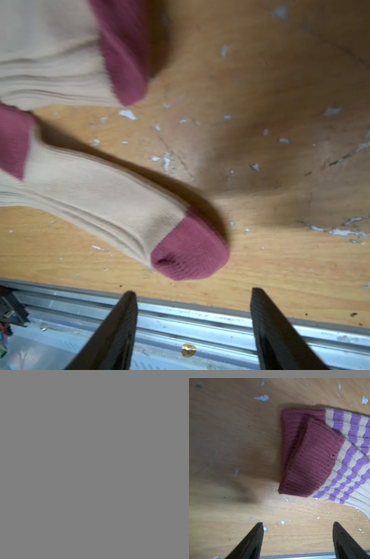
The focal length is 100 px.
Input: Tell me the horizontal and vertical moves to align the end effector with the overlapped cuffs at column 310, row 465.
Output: Approximately 1.6 centimetres to the right and 4.5 centimetres up.
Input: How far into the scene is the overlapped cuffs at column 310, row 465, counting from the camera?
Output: About 10.2 centimetres.
